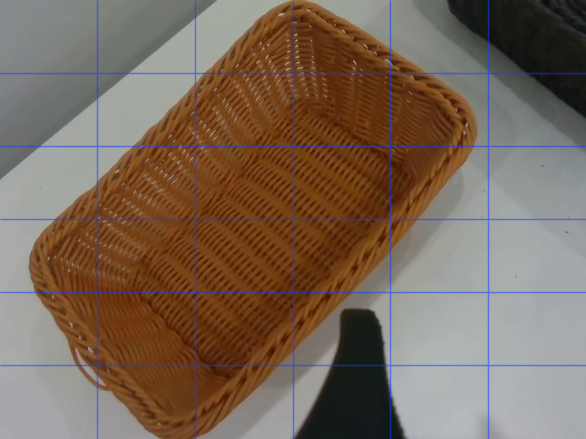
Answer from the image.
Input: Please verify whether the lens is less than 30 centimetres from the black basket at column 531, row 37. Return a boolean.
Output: False
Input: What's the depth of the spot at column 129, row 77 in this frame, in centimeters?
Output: About 64.1 centimetres from the camera.
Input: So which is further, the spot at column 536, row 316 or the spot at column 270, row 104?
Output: The spot at column 270, row 104 is further away.
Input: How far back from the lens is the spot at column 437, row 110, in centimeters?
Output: Depth: 43.7 centimetres.
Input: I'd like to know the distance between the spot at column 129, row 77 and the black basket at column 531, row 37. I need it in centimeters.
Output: My estimate is 42.2 centimetres.
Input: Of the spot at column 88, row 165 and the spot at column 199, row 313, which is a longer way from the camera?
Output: I'd go with the spot at column 88, row 165.
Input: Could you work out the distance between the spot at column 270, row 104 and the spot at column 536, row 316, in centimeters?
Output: Close to 31.0 centimetres.
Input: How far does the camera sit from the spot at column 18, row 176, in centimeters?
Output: Depth: 63.5 centimetres.
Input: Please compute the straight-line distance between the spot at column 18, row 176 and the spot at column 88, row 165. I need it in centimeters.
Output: My estimate is 8.7 centimetres.
